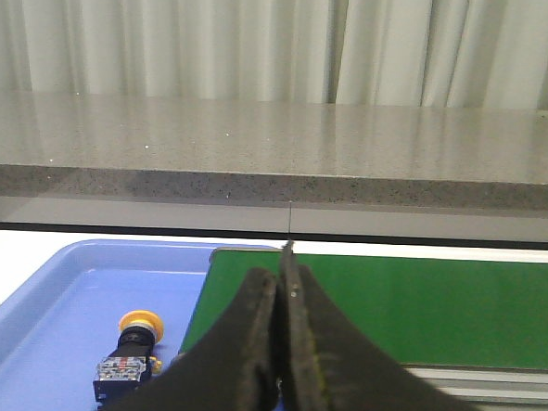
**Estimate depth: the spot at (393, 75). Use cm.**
110.1 cm

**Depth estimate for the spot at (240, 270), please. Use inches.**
16.4 in

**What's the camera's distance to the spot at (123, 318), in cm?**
39.9 cm

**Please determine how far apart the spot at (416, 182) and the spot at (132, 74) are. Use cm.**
83.7 cm

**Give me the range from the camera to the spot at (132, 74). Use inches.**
45.3 in

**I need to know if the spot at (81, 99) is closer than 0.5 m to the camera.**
Nope

